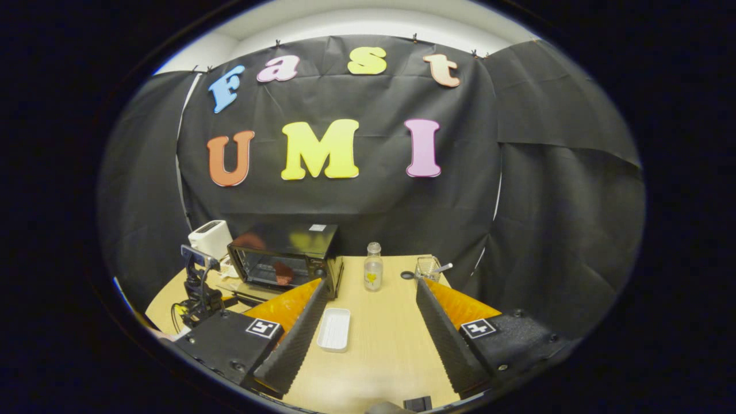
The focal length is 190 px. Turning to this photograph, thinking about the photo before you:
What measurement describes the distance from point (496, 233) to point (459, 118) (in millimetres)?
711

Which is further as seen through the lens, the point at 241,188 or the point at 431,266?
the point at 241,188

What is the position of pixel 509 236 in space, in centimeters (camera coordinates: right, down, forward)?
(70.8, 13.8, 73.5)

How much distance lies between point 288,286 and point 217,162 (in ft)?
2.615

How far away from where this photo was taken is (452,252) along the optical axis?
0.928m

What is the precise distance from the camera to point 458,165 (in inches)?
31.41

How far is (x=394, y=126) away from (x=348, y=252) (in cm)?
70.6

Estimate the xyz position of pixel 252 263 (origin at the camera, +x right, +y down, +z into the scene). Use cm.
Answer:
(-40.7, 20.2, 53.0)

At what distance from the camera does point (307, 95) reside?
67.1 centimetres

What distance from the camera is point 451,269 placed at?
0.962 m

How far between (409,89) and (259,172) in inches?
33.16

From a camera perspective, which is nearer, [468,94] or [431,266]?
[431,266]

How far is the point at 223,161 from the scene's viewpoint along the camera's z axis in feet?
2.283

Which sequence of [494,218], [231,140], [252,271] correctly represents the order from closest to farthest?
[252,271] → [231,140] → [494,218]

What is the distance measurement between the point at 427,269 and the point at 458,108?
0.843 metres

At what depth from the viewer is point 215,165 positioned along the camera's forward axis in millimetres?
693

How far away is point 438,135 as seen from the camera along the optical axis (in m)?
0.751

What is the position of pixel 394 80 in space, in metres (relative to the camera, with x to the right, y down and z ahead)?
(0.121, -0.717, 0.674)

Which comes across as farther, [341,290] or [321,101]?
[321,101]

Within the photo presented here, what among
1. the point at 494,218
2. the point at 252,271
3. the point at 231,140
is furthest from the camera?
the point at 494,218

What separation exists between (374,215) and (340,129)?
18.56 inches

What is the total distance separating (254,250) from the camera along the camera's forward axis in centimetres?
45.5

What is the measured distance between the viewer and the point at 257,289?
0.494 m
